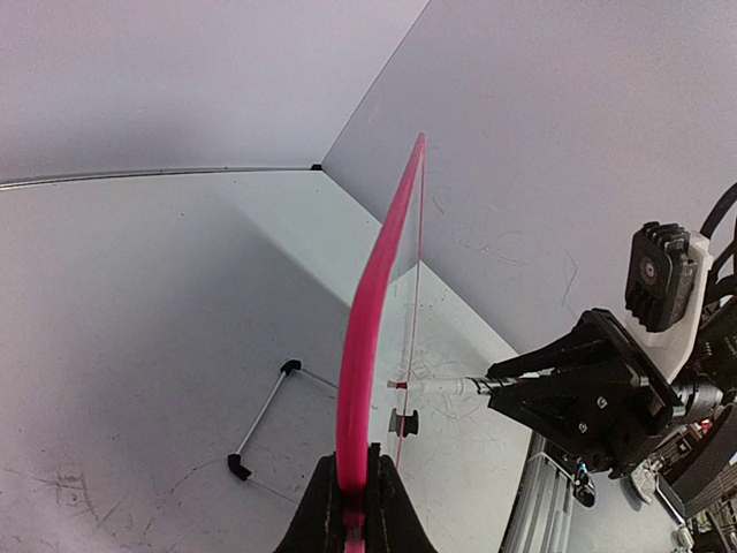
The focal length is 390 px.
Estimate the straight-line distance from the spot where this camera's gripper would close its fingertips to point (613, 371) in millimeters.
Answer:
161

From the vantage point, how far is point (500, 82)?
2.373ft

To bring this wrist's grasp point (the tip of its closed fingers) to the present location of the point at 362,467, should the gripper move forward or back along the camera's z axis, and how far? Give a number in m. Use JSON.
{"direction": "back", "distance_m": 0.021}

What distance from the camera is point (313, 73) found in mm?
699

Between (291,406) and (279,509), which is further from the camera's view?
(291,406)

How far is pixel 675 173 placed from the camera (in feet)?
1.899

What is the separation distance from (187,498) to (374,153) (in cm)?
80.9

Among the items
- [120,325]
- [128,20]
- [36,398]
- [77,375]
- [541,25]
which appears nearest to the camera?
[36,398]

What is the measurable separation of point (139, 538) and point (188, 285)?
29.0 centimetres

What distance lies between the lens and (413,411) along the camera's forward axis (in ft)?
1.559

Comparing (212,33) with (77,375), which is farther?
(212,33)

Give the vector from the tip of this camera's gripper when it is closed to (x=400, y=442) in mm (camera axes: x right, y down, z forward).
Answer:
(47, 148, 326)

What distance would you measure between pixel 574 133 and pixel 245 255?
655 mm

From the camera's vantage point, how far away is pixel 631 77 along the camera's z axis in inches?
22.86

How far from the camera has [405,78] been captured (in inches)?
32.47

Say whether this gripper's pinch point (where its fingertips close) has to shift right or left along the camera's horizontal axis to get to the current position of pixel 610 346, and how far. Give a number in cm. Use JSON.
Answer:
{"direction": "right", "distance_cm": 14.9}

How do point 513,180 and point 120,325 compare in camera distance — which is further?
point 513,180

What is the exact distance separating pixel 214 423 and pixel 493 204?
0.681 m

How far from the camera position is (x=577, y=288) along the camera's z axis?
0.725 meters

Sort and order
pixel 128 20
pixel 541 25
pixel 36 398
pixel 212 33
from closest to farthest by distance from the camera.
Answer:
pixel 36 398
pixel 128 20
pixel 212 33
pixel 541 25

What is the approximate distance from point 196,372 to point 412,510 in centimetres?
33.7

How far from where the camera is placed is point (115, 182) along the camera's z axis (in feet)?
1.590

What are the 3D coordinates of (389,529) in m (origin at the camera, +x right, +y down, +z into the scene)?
(0.006, 0.048, 0.061)

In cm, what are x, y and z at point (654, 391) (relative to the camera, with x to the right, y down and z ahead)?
(16.6, 6.8, 17.0)

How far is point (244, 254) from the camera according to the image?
0.537 m

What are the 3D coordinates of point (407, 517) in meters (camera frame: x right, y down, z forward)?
(0.009, 0.048, 0.065)

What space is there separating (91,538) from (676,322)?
0.399 meters
